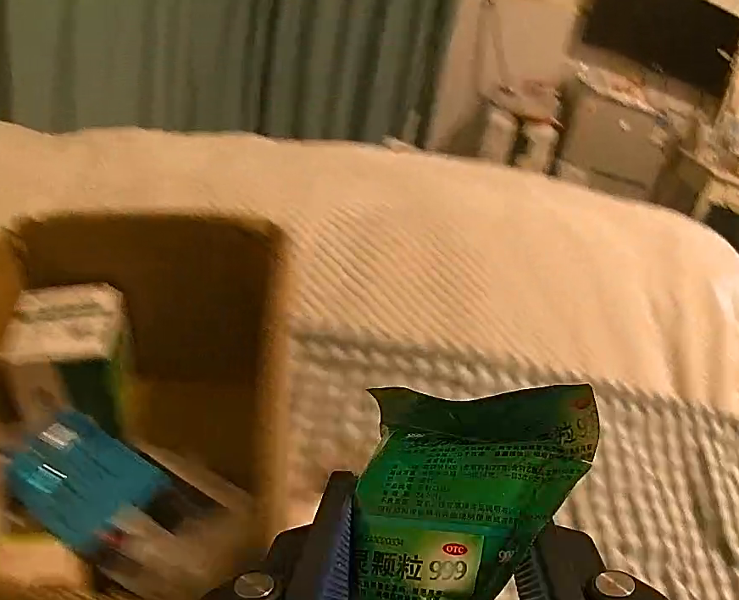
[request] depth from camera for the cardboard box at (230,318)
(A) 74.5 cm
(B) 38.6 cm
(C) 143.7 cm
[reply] B
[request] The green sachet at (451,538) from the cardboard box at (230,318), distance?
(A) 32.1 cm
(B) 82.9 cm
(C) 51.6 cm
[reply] A
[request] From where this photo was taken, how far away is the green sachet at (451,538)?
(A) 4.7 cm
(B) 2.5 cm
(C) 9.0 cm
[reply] C
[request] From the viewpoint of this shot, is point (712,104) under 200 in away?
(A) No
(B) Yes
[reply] B
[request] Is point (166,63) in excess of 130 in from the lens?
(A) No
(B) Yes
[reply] A
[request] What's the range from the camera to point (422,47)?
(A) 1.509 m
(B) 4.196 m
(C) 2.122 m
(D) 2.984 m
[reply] C
